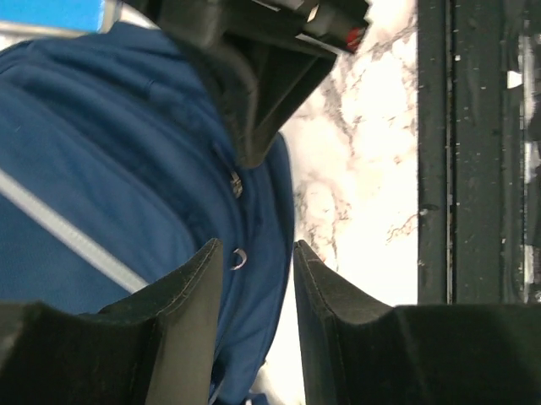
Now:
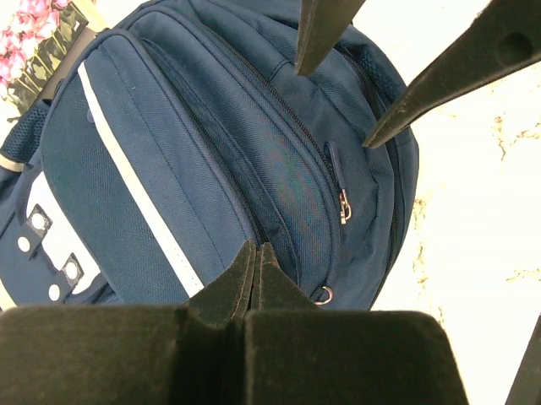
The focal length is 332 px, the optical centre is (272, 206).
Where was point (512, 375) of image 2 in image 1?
hidden
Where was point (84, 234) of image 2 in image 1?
out of view
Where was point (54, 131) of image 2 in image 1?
out of view
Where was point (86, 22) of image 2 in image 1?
out of view
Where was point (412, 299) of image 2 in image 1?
hidden
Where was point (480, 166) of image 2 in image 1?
[336, 152]
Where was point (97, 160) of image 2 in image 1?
out of view
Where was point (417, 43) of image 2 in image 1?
hidden
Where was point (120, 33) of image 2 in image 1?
out of view
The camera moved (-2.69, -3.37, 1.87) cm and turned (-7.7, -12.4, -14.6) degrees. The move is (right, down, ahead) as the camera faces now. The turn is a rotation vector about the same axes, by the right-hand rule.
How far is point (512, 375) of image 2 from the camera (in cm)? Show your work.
In image 1: hidden, so can't triangulate
Depth by eye ≈ 27.7 cm
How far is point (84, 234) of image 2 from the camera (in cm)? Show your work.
In image 1: out of view, so can't triangulate
Depth by eye ≈ 23.5 cm
